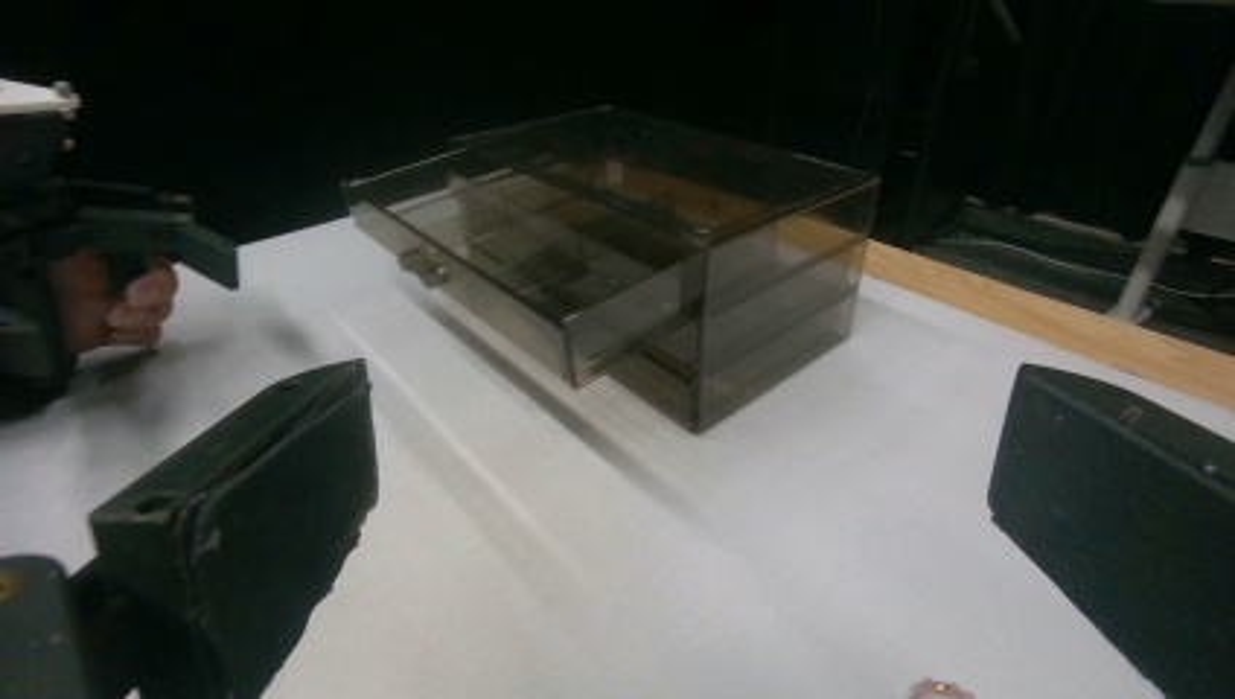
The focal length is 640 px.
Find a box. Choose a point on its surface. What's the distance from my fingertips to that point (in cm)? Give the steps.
Where the fingertips would meet: at (666, 386), depth ≈ 11.2 cm
Box: at (650, 243), depth ≈ 29.6 cm
Forward = object depth - fingertip depth = 29.6 - 11.2 = 18.4 cm
Right of the fingertips ≈ 0.7 cm
Down from the fingertips ≈ -5.6 cm
Distance = √(forward² + right² + down²) = √(18.4² + 0.7² + (-5.6)²) = 19.2 cm
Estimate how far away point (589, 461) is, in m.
0.31
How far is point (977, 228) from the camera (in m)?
1.99
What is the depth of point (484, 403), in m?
0.35
